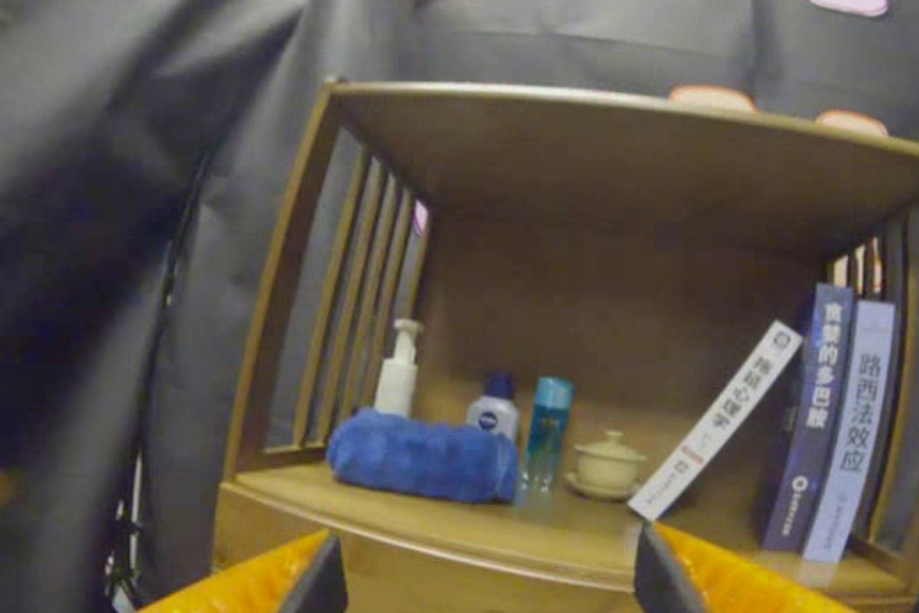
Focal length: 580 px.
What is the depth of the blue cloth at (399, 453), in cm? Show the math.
Real size ≈ 16.6 cm
Endpoints: (330, 441), (517, 474)
Apparent size = √((517 − 330)² + (474 − 441)²) = 190 px
Distance = focal length × real size ÷ apparent size = 580 × 16.6 ÷ 190 = 50.7 cm
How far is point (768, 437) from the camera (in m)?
0.631
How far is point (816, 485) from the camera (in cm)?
41.2
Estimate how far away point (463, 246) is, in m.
0.768
